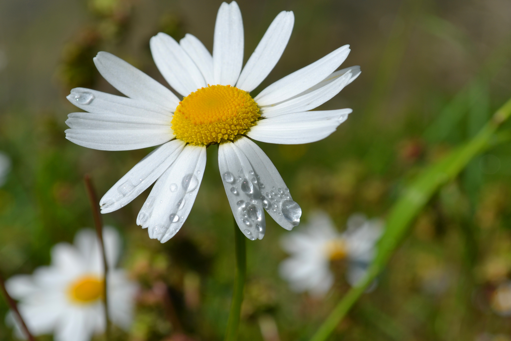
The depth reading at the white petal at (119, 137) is 106 millimetres.
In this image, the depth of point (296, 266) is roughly 220 millimetres.
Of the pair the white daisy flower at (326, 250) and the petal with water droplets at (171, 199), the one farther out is the white daisy flower.
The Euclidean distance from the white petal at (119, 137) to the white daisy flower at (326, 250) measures 127 millimetres.
